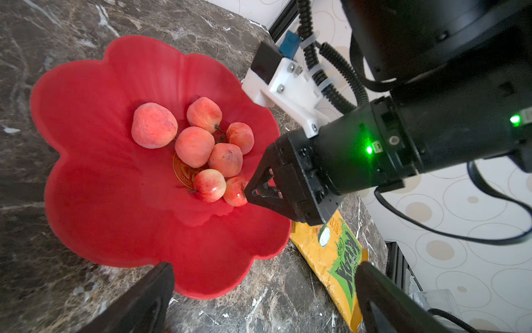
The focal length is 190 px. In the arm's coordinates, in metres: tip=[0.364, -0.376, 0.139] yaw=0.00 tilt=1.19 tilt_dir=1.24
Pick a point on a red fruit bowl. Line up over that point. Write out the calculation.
Red fruit bowl: at (124, 215)
Spot straight below the gripper: (200, 282)
Gap right in the picture ≈ -0.062 m
Gap up in the picture ≈ 0.042 m
Picture right, in the arm's axes = (cos(yaw), sin(yaw)) = (cos(0.00), sin(0.00)) = (1.000, 0.000)
Picture up, in the arm's axes = (-sin(yaw), cos(yaw)) = (0.000, 1.000)
Move = gap right × picture right + gap up × picture up = -0.062 × (1.000, 0.000) + 0.042 × (0.000, 1.000) = (-0.062, 0.042) m
Goal = tip + move = (0.364, -0.376) + (-0.062, 0.042) = (0.302, -0.334) m
Length of the move = √((-0.062)² + 0.042²) = 0.075 m
Already lined up (within 0.02 m)? 0.075 ≥ 0.02, so no
